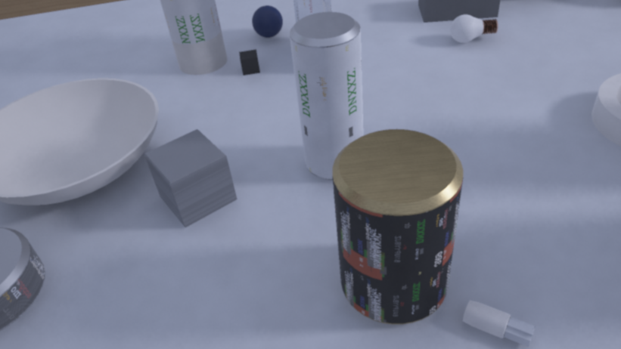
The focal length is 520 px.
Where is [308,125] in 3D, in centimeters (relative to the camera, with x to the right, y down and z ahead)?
(-0.2, -4.0, 42.6)

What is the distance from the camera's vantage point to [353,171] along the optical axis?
297 mm

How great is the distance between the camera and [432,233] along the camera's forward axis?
0.288 metres

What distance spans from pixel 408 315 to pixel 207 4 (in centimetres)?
41.2

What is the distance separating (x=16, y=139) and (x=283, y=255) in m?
0.314

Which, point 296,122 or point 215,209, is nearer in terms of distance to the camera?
point 215,209

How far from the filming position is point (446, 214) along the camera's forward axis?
11.27 inches

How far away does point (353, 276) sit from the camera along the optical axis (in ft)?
1.077

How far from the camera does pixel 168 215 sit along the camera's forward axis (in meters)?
0.443

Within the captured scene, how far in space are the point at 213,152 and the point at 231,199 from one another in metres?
0.047

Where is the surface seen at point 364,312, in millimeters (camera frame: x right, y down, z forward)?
(35, 91, 344)

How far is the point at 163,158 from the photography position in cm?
42.1

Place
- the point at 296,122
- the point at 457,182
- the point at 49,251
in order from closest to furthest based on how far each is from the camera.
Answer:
1. the point at 457,182
2. the point at 49,251
3. the point at 296,122

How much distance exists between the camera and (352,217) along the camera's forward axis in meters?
0.292

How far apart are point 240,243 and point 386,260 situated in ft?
0.489

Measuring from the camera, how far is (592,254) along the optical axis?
0.374 meters

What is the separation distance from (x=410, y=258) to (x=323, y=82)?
0.513 ft

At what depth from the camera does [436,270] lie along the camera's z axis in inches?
12.34

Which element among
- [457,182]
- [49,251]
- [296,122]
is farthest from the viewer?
[296,122]

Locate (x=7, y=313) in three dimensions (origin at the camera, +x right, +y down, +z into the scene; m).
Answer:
(-0.212, 0.097, 0.361)

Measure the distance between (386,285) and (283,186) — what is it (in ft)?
0.555

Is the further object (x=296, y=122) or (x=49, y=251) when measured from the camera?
(x=296, y=122)
